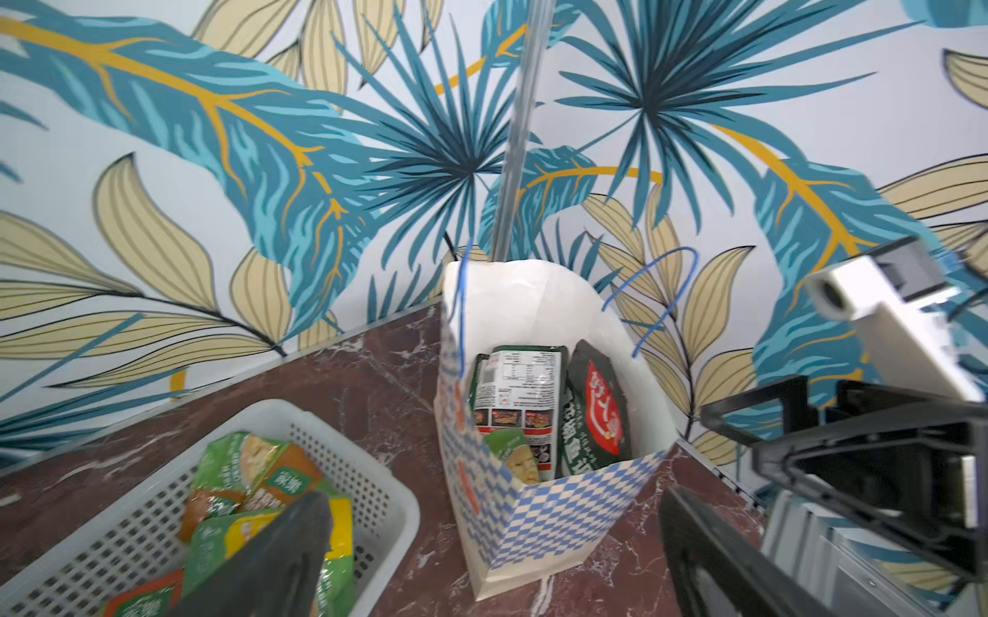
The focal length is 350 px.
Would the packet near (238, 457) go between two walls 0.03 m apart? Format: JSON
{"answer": false}
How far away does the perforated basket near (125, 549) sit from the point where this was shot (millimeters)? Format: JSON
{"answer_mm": 348}
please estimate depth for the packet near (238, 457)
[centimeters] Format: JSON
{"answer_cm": 40.5}
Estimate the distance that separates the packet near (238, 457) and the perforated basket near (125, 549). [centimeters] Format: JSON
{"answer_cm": 11.2}
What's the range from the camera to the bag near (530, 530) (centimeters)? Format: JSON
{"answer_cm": 31.0}
